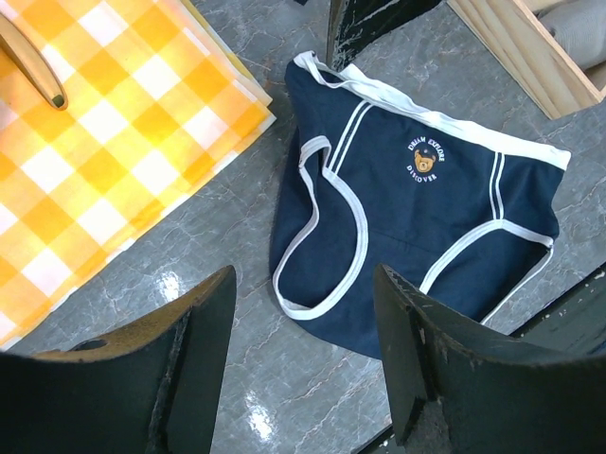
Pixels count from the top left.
How far forward is the underwear at pixel (394, 183), measured from the fingertips along where the gripper points (centimeters)?
=> 15cm
Relative to the gripper, how far over to the left or right is the cloth at pixel (163, 109) (centimeters)?
=> left 11cm
How far past the fingertips, in the pointing direction, is the cloth at pixel (163, 109) (centimeters)?
=> 16cm
